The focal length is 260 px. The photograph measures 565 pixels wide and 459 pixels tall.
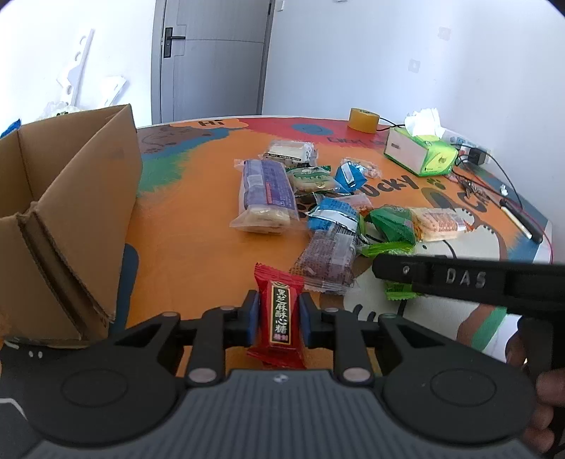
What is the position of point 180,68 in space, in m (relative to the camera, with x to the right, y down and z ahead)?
(-0.688, -1.168, 1.459)

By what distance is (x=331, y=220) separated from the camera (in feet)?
0.712

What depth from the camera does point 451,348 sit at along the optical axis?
63mm

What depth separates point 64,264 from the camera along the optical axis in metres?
0.085

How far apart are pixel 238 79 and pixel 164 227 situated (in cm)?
191.7

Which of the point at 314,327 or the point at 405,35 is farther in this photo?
the point at 405,35

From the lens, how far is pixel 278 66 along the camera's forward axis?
1573 millimetres

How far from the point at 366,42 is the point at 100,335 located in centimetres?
131.4

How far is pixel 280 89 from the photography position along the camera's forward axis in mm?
1612

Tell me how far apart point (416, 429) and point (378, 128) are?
0.776 meters

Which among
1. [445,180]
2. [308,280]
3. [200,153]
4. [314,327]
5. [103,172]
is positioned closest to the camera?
[314,327]

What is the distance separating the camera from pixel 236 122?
0.524m

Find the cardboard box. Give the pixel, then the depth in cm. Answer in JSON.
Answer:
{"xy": [71, 226], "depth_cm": 9.0}

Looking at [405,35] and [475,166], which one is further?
[405,35]

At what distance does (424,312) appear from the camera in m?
0.177

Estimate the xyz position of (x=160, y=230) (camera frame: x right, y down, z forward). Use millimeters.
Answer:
(-105, -6, 217)

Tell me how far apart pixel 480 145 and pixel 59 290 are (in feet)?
3.053

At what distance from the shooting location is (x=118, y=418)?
38 mm

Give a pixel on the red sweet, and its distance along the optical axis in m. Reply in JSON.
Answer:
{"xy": [281, 318], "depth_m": 0.132}
